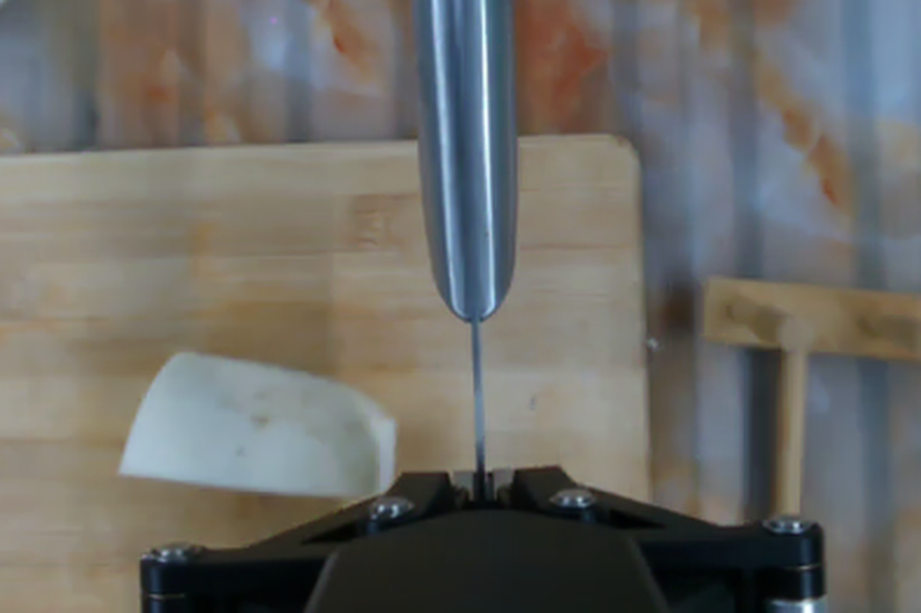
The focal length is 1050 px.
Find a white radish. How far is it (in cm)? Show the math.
Location: (257, 427)
Opposite edges: (139, 412), (395, 445)
Apparent span = sqrt((395 - 139)**2 + (445 - 412)**2) = 258 px
Physical span ~ 8.2 cm
Distance from the camera = focal length * physical span / apparent span = 1050 * 8.2 / 258 = 33.4 cm
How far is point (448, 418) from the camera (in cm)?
35.5
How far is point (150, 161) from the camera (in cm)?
37.3
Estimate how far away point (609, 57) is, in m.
0.377
